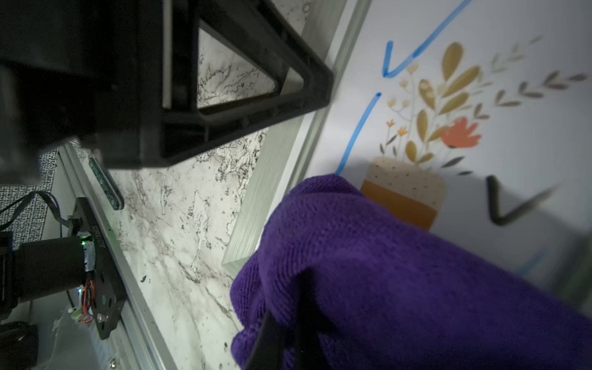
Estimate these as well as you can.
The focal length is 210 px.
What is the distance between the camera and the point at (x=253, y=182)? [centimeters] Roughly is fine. 13
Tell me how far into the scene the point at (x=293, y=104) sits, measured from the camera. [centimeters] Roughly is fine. 9
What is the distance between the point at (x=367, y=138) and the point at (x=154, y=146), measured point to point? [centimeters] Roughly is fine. 8
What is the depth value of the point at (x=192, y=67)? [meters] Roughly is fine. 0.07
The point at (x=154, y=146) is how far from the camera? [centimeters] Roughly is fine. 6
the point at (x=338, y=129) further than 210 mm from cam No
